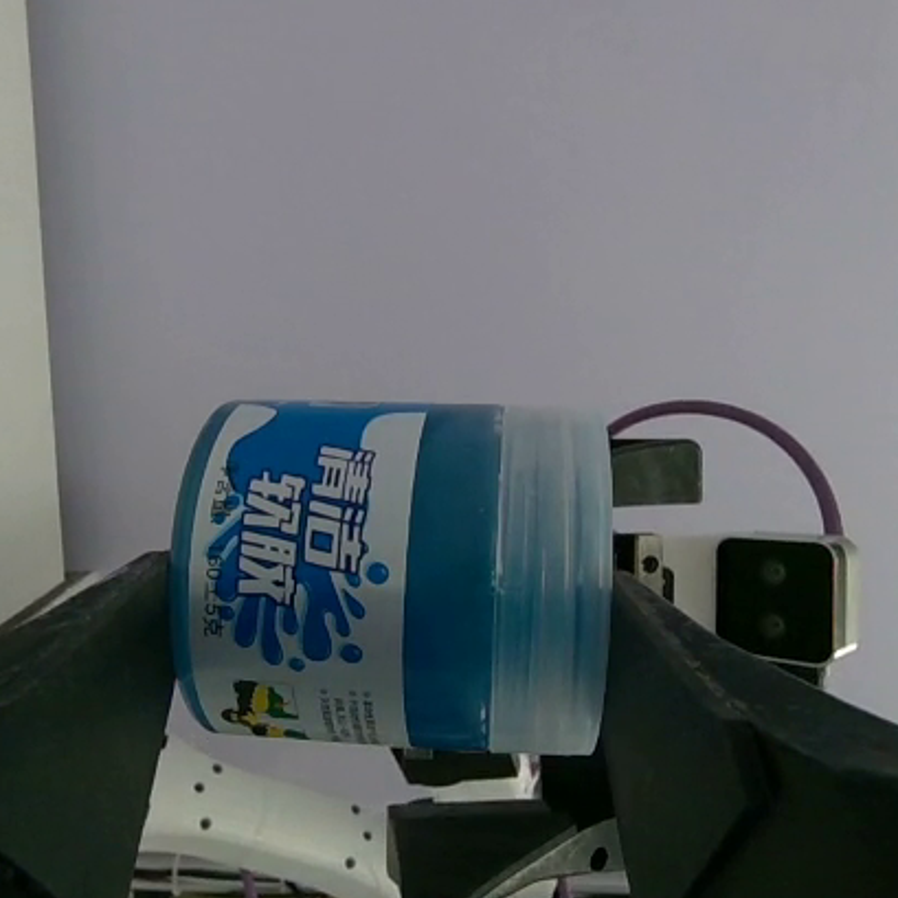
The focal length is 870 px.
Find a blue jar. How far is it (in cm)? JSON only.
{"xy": [391, 571], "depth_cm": 13.5}
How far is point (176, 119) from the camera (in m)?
0.728
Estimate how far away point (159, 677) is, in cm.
13.5
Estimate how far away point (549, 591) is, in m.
0.135
